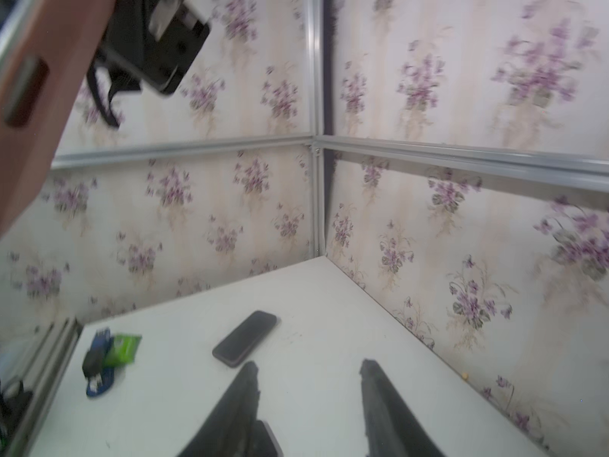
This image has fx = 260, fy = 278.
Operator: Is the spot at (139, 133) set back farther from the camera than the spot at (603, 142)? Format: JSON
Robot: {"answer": true}
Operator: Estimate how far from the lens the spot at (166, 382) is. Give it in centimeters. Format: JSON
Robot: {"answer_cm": 51.1}
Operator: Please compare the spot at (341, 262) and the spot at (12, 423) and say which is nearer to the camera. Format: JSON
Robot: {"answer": "spot at (12, 423)"}
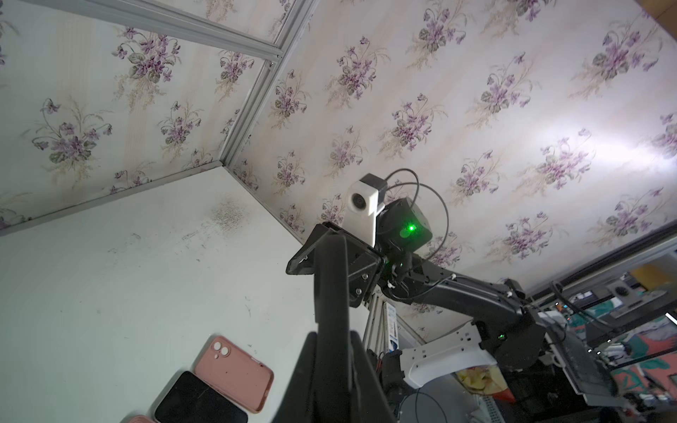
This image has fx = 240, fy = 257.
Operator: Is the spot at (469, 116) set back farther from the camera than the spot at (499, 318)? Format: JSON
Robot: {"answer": true}
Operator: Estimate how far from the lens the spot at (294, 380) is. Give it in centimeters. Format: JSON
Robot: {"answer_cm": 6.9}
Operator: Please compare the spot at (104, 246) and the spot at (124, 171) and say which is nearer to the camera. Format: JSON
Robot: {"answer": "spot at (104, 246)"}
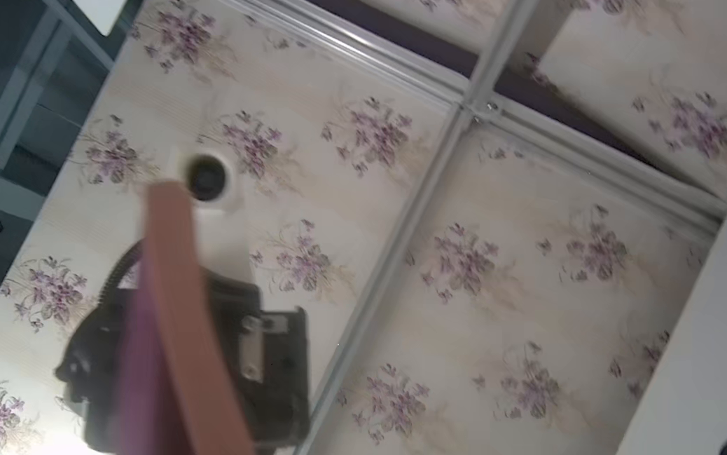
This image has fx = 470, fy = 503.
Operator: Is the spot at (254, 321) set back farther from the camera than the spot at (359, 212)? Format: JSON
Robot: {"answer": false}
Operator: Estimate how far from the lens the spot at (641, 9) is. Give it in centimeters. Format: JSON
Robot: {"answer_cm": 59.0}
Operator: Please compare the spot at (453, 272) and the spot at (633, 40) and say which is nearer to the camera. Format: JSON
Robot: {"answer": "spot at (633, 40)"}
